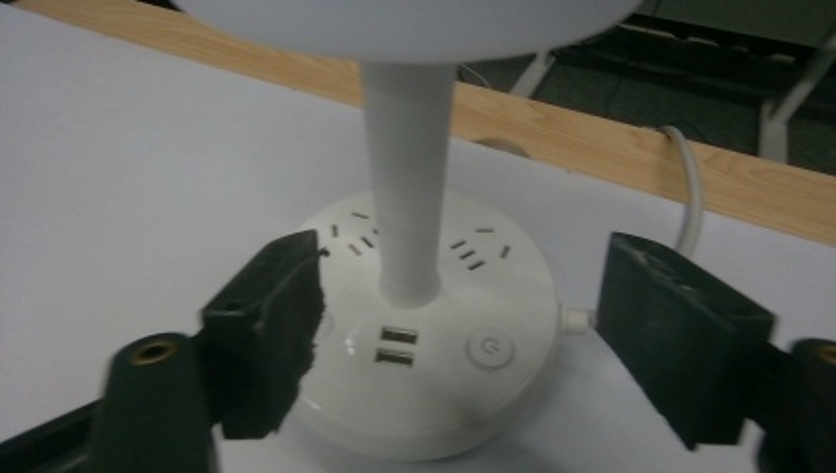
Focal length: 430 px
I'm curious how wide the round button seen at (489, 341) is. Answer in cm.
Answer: To grasp the round button seen at (489, 341), the gripper must open about 1.6 centimeters.
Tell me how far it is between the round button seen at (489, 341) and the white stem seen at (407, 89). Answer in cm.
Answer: The distance of the round button seen at (489, 341) from the white stem seen at (407, 89) is about 9.5 centimeters.
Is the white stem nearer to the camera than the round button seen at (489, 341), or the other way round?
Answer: In this photo, of the round button seen at (489, 341) and the white stem, the one closer to the camera is the white stem.
